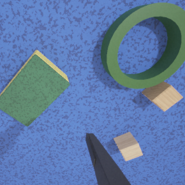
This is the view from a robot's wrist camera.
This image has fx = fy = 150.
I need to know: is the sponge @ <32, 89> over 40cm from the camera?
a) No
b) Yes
a

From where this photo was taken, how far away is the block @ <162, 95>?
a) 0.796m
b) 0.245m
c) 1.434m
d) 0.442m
b

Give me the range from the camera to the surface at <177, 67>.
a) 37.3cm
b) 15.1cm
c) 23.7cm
c

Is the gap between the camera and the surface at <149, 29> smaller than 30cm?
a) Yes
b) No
a

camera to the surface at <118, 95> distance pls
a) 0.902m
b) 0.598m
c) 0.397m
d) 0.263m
d

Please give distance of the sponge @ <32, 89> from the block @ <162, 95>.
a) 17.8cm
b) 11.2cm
a

